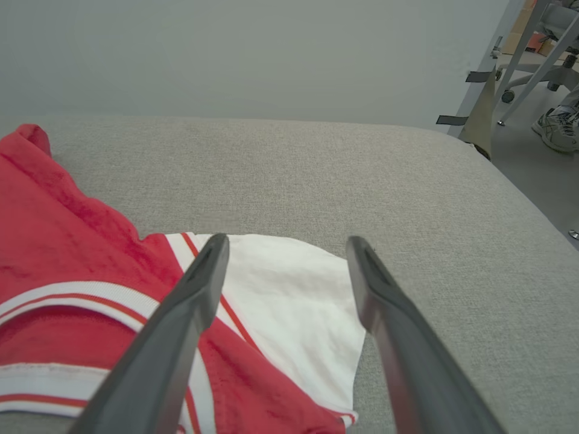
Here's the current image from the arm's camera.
measured distance pixel (4,223) to pixel (307,186) (centimetres):
23.0
pixel (444,329) distance from lens (centimetres):
20.0
camera range to pixel (81,352) (centimetres):
14.4
pixel (337,79) distance from viewpoint (centimetres):
57.7
straight-line distance pixel (287,271) to pixel (30,157) (centimetres):
20.6
